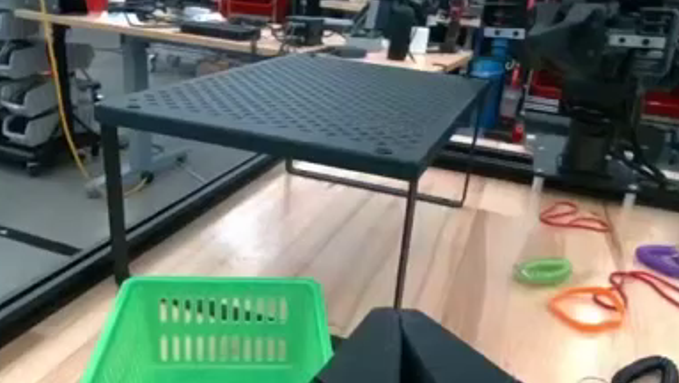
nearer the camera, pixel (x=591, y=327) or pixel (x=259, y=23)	pixel (x=591, y=327)
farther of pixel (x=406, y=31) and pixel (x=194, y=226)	pixel (x=406, y=31)
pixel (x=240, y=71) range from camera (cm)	51.1
